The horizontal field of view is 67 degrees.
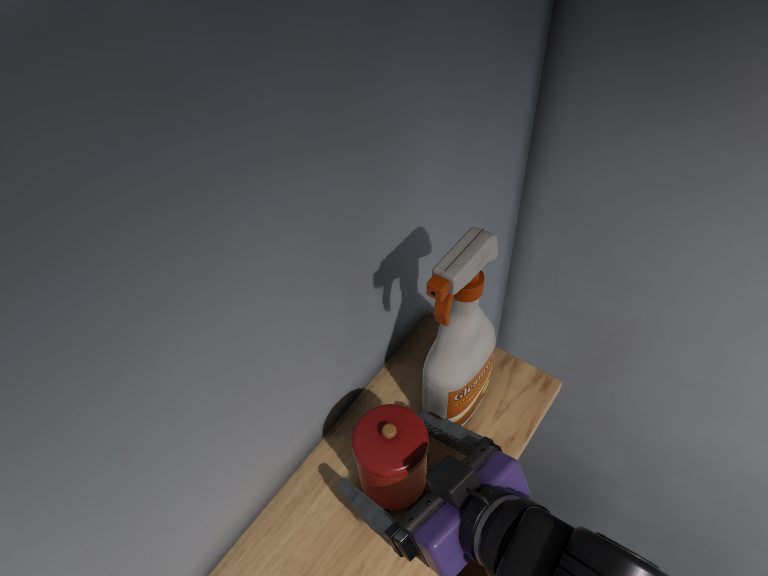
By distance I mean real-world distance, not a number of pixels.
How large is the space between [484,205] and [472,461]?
1.298 feet

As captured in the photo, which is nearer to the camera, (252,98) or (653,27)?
(252,98)

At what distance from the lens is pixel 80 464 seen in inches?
15.01

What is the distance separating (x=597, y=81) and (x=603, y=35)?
0.058 m

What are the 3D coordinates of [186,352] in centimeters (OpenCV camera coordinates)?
(-14.4, 4.7, 42.1)

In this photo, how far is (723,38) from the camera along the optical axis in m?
0.618

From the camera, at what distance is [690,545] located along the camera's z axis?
4.239 feet

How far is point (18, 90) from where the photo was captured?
0.254m

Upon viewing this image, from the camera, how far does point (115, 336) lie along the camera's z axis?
0.359 meters

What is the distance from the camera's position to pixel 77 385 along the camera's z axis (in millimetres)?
351

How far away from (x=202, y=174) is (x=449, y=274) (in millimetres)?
218

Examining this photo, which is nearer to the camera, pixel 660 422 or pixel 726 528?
pixel 660 422

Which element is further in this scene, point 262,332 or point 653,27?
point 653,27

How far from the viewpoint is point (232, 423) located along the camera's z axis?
1.682 ft

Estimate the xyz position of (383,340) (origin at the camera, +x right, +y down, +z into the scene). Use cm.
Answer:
(-0.1, 6.5, 71.6)

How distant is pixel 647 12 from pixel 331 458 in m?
0.617

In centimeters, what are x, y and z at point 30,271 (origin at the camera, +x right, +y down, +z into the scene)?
(-18.0, -0.8, 29.5)

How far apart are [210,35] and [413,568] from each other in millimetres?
517

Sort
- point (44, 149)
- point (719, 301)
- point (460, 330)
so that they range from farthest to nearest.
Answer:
point (719, 301), point (460, 330), point (44, 149)

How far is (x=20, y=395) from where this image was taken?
321mm

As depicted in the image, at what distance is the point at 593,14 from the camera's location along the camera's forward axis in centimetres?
68.2

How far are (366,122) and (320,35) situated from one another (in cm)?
10.0

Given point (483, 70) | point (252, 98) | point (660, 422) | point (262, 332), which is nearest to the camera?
point (252, 98)
